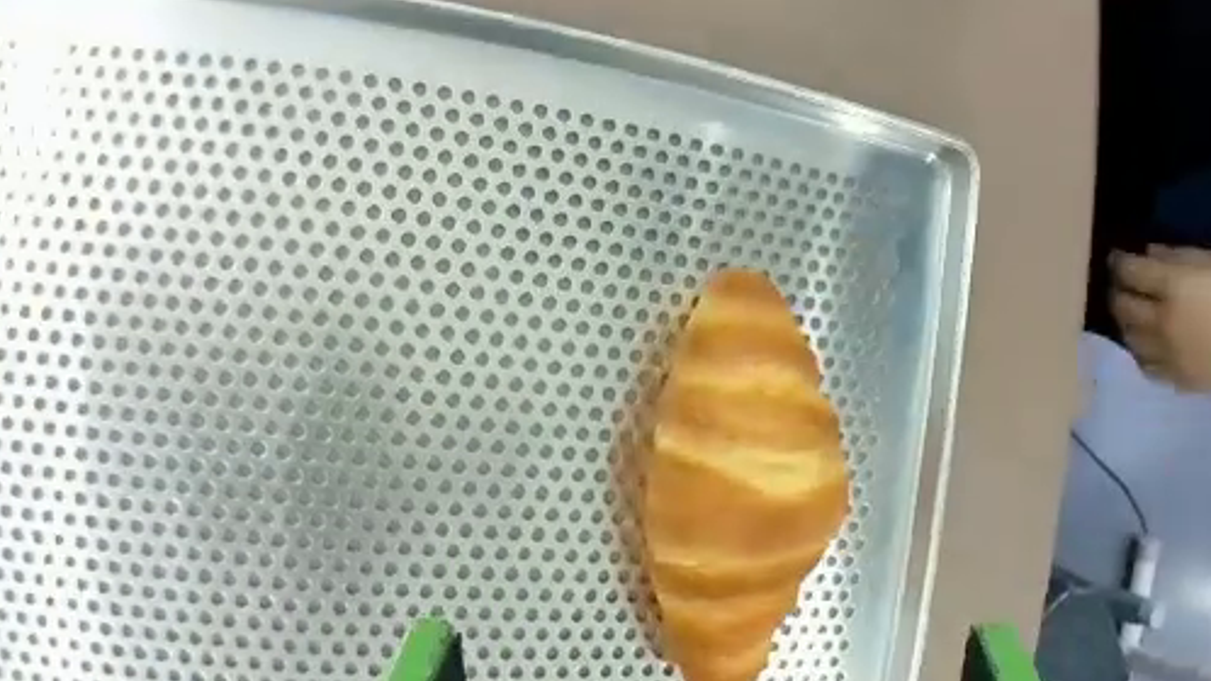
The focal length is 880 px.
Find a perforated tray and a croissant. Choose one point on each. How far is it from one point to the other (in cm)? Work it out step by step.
Perforated tray: at (220, 283), depth ≈ 24.2 cm
Croissant: at (747, 482), depth ≈ 26.6 cm
Difference across the image ≈ 17.4 cm
Depth difference = 26.6 − 24.2 = 2.4 cm
Straight-line distance = √(difference across the image² + depth difference²) = √(17.4² + 2.4²) = 17.6 cm
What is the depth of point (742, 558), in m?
0.27
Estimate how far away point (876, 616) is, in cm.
35.0
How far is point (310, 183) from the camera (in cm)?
25.1
